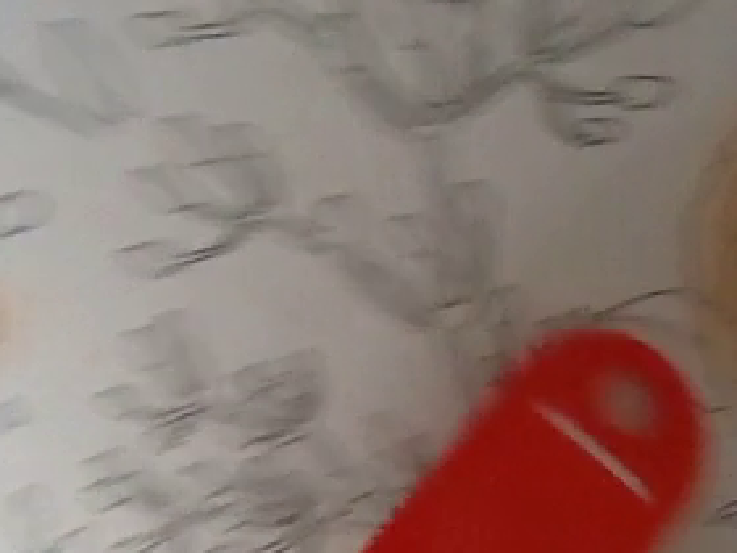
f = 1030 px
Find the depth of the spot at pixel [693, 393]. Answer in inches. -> 4.2 in.
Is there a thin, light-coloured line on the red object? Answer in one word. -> Yes
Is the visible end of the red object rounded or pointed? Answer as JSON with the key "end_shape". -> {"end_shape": "rounded"}
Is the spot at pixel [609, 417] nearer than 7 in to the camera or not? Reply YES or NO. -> YES.
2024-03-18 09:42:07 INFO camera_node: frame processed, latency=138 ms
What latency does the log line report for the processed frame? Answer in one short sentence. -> The reported latency is 138 ms.
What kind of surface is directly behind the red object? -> The red object is in front of a pale surface with a dark, branch-like pattern.
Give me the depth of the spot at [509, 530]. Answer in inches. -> 4.1 in.
